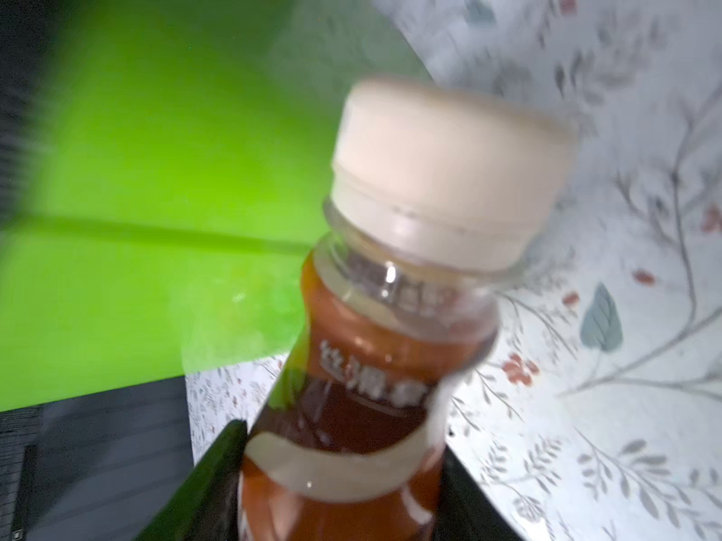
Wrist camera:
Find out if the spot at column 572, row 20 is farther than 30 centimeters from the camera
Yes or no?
No
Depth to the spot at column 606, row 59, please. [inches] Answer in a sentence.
From the viewpoint of this photo, the spot at column 606, row 59 is 6.8 inches away.
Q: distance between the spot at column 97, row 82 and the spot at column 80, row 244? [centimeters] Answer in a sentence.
Between the spot at column 97, row 82 and the spot at column 80, row 244, the distance is 4.0 centimeters.
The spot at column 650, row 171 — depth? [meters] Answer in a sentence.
The spot at column 650, row 171 appears at a camera distance of 0.161 meters.
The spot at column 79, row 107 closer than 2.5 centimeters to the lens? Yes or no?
No
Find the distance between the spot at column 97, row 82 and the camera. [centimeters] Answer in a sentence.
In camera coordinates, the spot at column 97, row 82 has a depth of 5.5 centimeters.
